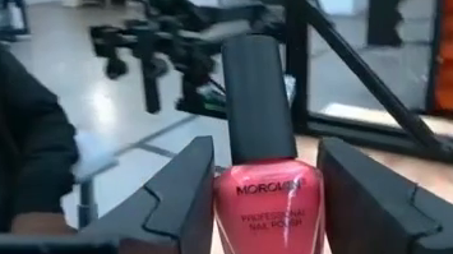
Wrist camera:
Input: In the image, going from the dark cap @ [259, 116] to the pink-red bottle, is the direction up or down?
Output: down
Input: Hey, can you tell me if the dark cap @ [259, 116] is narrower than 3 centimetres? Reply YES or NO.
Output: YES
